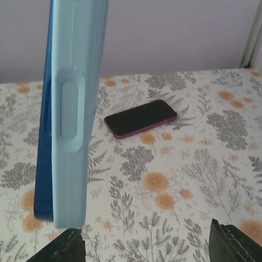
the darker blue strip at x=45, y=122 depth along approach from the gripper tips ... 0.012 metres
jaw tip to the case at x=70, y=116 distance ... 0.053 metres
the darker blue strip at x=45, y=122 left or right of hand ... left
